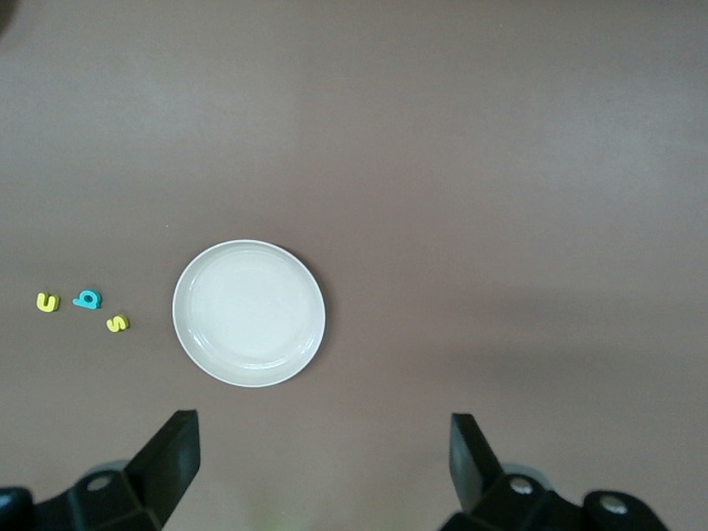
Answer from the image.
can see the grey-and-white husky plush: false
the beige plate seen at (249, 312) left or right of hand: left
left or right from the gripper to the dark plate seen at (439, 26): dark plate not found
